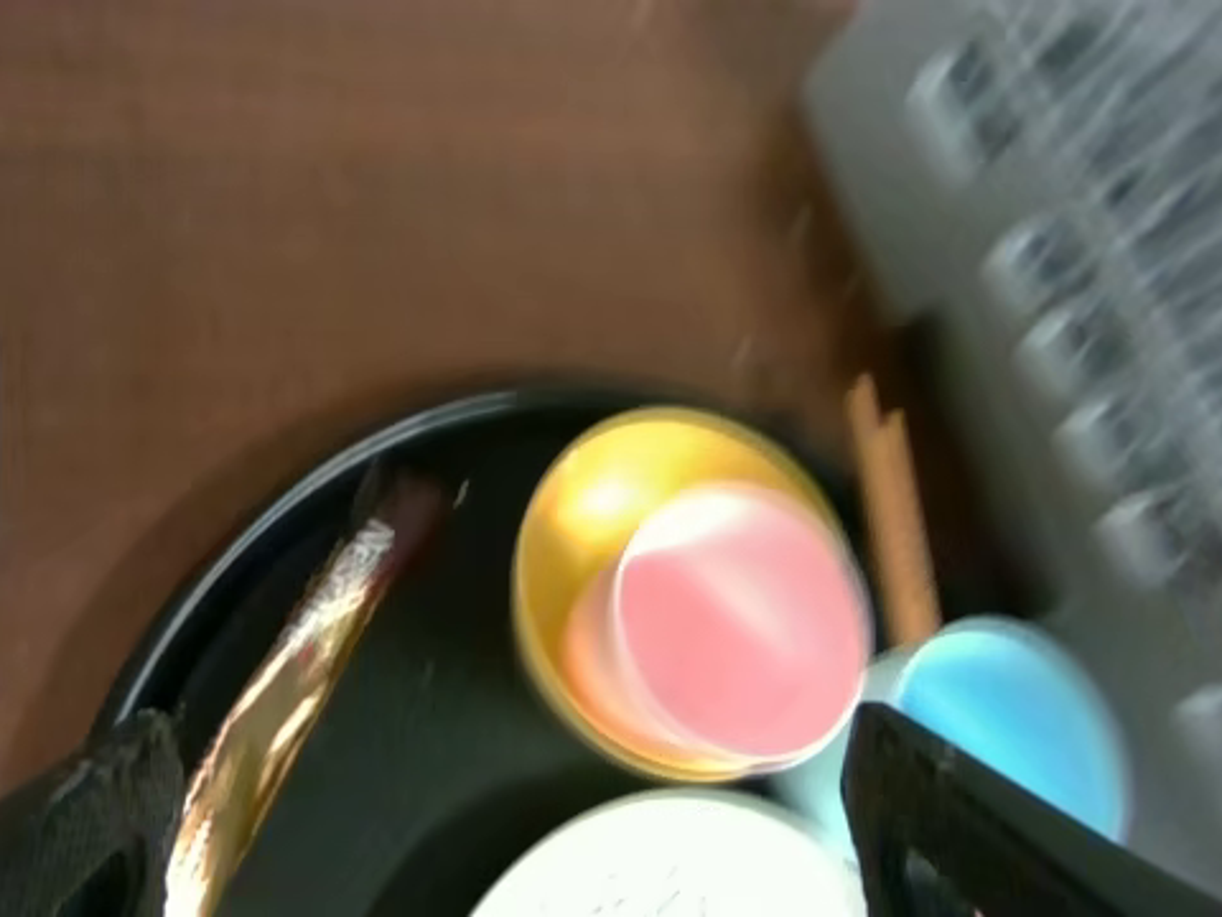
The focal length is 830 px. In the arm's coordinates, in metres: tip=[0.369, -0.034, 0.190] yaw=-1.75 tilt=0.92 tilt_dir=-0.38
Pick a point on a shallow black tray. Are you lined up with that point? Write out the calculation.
Shallow black tray: pixel (446, 773)
Where the gripper would land if it went straight down: (360, 812)
Gap right in the image ≈ 0.028 m
Gap up in the image ≈ 0.013 m
Image right, in the arm's axes = (cos(yaw), sin(yaw)) = (cos(-1.75), sin(-1.75)) = (-0.178, -0.984)
Image up, in the arm's axes = (-sin(yaw), cos(yaw)) = (0.984, -0.178)
Move = gap right · image right + gap up · image up = 0.028 · (-0.178, -0.984) + 0.013 · (0.984, -0.178) = (0.008, -0.030) m
New position = tip + move = (0.369, -0.034) + (0.008, -0.030) = (0.377, -0.064) m
Distance to move = √(0.008² + (-0.030)²) = 0.031 m
Lined up (within 0.02 m)? 0.031 ≥ 0.02, so no
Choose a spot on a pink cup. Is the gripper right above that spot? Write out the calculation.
Pink cup: pixel (716, 627)
Where the gripper would land if it went straight down: (360, 812)
Gap right in the image ≈ 0.091 m
Gap up in the image ≈ 0.049 m
Image right, in the arm's axes = (cos(yaw), sin(yaw)) = (cos(-1.75), sin(-1.75)) = (-0.178, -0.984)
Image up, in the arm's axes = (-sin(yaw), cos(yaw)) = (0.984, -0.178)
Move = gap right · image right + gap up · image up = 0.091 · (-0.178, -0.984) + 0.049 · (0.984, -0.178) = (0.032, -0.098) m
New position = tip + move = (0.369, -0.034) + (0.032, -0.098) = (0.401, -0.132) m
Distance to move = √(0.032² + (-0.098)²) = 0.103 m
Lined up (within 0.02 m)? 0.103 ≥ 0.02, so no
